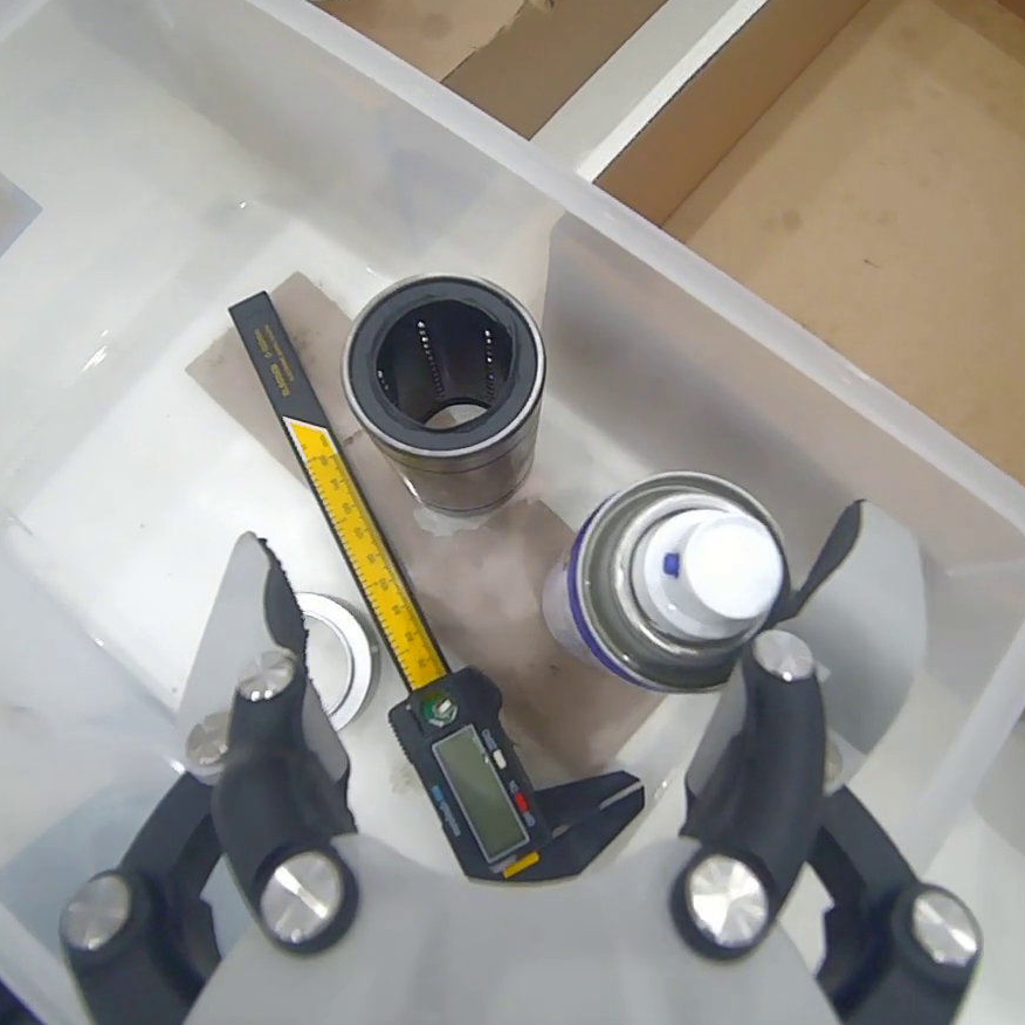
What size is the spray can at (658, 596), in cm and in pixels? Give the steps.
Real size ≈ 4.1 cm
Endpoints: (609, 671), (733, 485)
Apparent size = √((733 - 609)² + (671 - 485)²) = 224 px
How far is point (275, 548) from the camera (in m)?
0.201
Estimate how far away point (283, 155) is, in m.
0.198
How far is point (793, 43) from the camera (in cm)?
21.1
